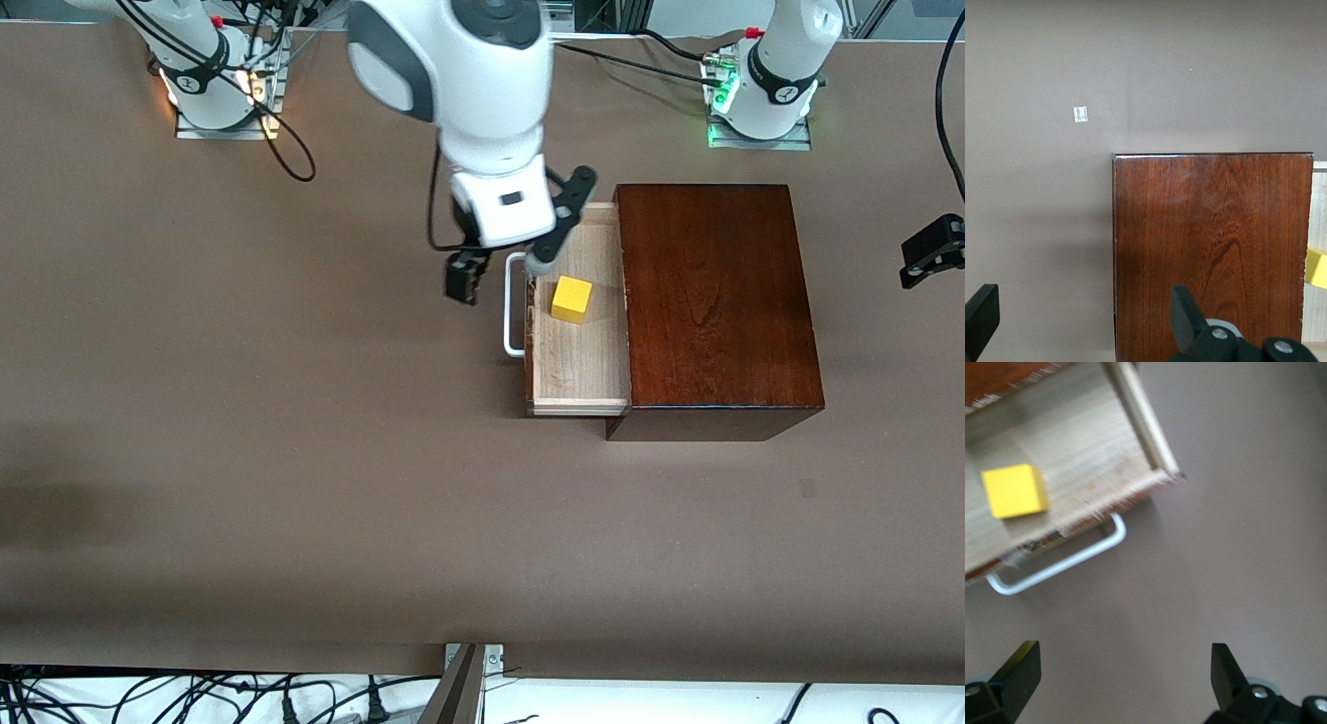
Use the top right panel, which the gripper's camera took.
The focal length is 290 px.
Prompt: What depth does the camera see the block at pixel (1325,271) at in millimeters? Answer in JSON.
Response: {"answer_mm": 432}

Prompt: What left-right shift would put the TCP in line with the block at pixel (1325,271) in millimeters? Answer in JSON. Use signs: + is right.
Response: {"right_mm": 341}

